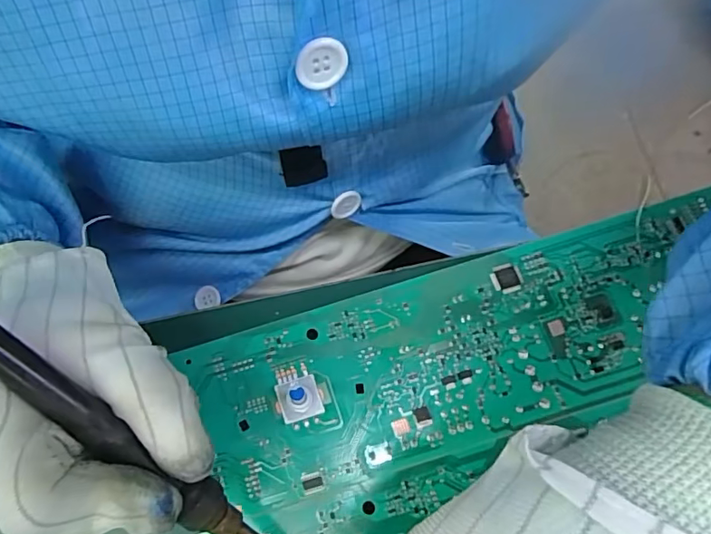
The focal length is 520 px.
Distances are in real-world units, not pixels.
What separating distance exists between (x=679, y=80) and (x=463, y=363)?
132.6cm

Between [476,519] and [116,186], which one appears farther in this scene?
[116,186]

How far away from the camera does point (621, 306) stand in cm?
25.9

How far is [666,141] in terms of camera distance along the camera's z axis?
1.26 m

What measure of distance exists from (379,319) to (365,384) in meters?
0.03

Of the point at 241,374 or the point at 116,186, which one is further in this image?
the point at 116,186

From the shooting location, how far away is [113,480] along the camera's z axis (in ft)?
0.49

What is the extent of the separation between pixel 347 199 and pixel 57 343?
19.4 centimetres

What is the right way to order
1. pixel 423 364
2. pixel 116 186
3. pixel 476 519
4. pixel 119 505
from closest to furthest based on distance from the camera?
1. pixel 476 519
2. pixel 119 505
3. pixel 423 364
4. pixel 116 186

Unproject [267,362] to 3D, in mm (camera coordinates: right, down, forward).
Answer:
(-42, 45, 239)

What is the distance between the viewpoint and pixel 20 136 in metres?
0.24

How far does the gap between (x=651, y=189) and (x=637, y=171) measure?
4.9 cm

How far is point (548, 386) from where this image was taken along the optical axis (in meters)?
0.24

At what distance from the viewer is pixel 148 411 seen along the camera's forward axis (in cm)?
15.9

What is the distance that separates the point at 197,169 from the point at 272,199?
4.6 cm

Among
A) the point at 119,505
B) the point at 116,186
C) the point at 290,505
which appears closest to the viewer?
the point at 119,505

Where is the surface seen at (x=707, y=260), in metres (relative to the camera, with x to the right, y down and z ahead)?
(0.088, -0.001, 0.145)

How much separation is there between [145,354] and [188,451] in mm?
37

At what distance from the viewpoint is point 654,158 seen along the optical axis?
1.25 metres

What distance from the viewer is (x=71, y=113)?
21.8 centimetres

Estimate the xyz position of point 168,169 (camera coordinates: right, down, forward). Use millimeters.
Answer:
(-107, -55, 288)

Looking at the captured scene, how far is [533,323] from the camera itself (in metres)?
0.26

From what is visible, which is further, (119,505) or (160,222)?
(160,222)
